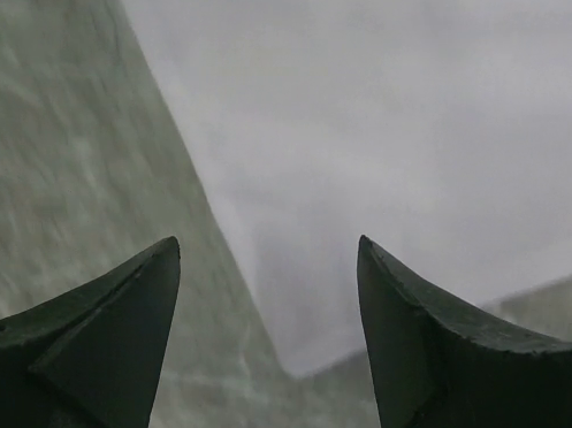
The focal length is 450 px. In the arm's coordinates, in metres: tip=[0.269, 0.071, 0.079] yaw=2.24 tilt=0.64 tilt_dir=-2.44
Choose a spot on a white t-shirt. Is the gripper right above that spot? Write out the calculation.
White t-shirt: at (419, 85)
Going straight down, the gripper lands at: (276, 198)
Error right in the picture: about 0.064 m
Error up in the picture: about 0.052 m
Picture right, in the arm's axes = (cos(yaw), sin(yaw)) = (cos(2.24), sin(2.24)) = (-0.620, 0.784)
Picture up, in the arm's axes = (-sin(yaw), cos(yaw)) = (-0.784, -0.620)
Move = error right * picture right + error up * picture up = 0.064 * (-0.620, 0.784) + 0.052 * (-0.784, -0.620) = (-0.080, 0.018) m
New position = tip + move = (0.269, 0.071) + (-0.080, 0.018) = (0.189, 0.089) m
Length of the move = sqrt((-0.080)^2 + 0.018^2) = 0.082 m
Lined up (within 0.02 m)? 0.082 >= 0.02, so no
